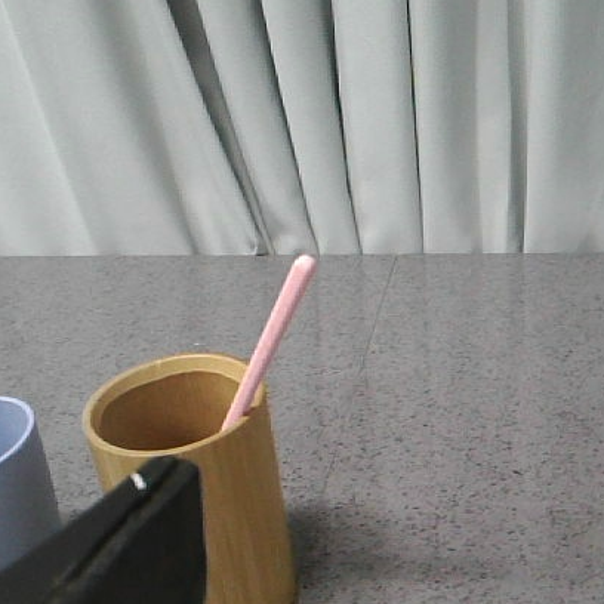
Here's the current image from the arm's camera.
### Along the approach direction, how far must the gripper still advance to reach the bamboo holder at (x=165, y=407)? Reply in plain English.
Approx. 232 mm.

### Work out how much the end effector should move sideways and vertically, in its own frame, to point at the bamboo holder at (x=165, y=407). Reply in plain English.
It's 122 mm left and 110 mm down.

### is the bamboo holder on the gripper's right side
No

